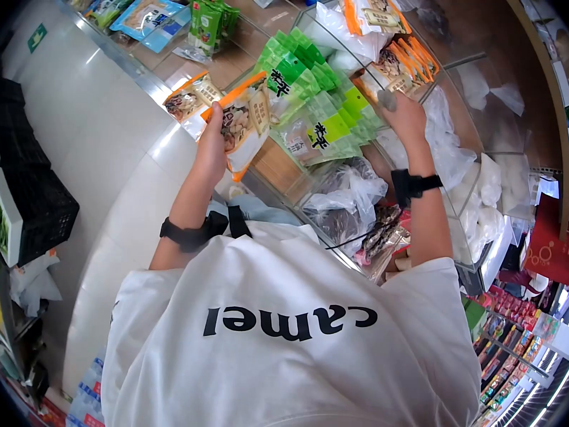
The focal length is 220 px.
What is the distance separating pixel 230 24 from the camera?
412 mm

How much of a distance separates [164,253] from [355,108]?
450 mm

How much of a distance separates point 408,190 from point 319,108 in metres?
0.240

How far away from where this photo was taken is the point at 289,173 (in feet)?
2.074

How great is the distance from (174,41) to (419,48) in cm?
70.1

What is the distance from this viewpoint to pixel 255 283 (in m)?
0.225

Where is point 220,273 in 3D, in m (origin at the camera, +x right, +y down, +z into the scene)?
(-0.071, 0.068, 0.233)

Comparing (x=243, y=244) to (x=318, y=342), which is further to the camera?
(x=243, y=244)

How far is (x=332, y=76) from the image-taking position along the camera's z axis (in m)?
0.362

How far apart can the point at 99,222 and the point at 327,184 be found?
1298 millimetres

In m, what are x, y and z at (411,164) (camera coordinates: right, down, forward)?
(0.208, -0.080, 0.310)

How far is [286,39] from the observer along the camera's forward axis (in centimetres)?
33.5

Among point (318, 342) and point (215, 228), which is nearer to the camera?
point (318, 342)

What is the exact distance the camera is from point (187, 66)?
1.641 feet

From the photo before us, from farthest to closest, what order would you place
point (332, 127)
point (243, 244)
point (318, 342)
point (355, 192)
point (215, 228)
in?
point (355, 192), point (332, 127), point (215, 228), point (243, 244), point (318, 342)

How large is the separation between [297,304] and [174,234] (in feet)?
0.616

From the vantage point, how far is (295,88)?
16.37 inches

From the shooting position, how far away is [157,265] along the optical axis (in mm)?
277

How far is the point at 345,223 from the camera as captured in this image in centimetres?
56.2

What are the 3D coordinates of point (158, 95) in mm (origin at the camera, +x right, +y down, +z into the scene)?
(-364, -337, 485)

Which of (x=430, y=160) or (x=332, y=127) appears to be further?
(x=332, y=127)

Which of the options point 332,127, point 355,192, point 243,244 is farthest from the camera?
point 355,192

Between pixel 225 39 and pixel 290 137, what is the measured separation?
38.0cm
